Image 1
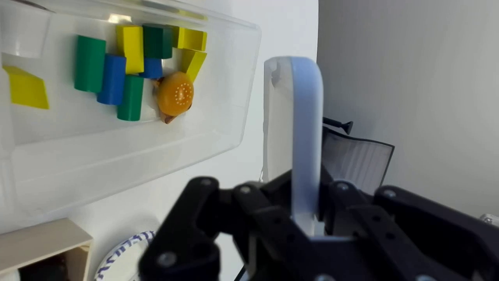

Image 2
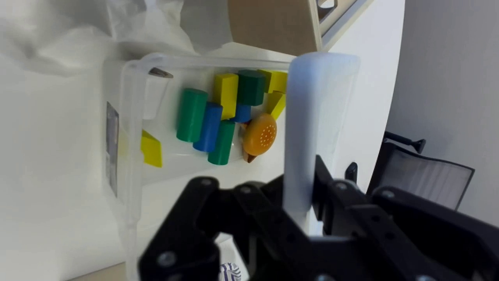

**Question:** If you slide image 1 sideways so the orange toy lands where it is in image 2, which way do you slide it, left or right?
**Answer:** right

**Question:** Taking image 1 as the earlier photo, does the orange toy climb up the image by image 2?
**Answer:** no

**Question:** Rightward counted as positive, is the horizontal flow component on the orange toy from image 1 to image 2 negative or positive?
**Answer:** positive

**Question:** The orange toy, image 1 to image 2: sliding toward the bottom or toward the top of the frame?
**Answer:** toward the bottom

